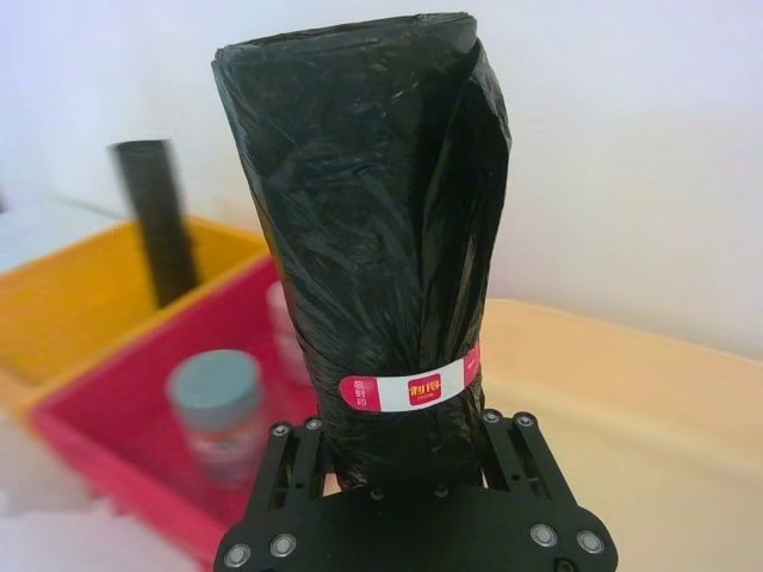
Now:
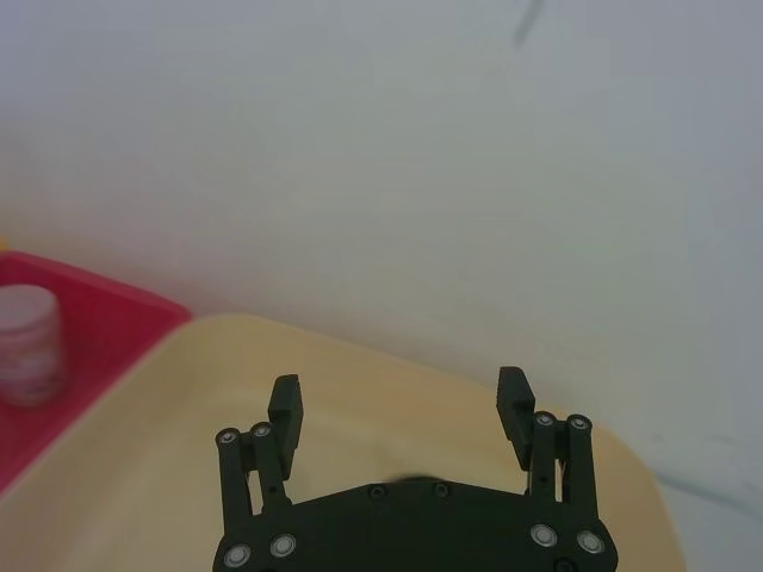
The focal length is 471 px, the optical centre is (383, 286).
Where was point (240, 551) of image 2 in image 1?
on the gripper
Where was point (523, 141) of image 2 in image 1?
out of view
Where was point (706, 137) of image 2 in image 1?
out of view
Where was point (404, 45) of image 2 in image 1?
out of view
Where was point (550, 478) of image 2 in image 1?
on the gripper
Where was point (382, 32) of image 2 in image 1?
out of view
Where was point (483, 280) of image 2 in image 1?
out of view
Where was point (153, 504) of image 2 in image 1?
hidden
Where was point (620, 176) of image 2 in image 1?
out of view
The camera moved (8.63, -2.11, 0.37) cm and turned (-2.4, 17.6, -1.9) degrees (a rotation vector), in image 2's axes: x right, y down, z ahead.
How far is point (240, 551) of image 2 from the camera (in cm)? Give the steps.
Match in image 1: it moves with the camera, so can't triangulate
Estimated depth ≈ 10.0 cm
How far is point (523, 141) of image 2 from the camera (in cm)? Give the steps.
Match in image 1: out of view, so can't triangulate
Estimated depth ≈ 27.4 cm
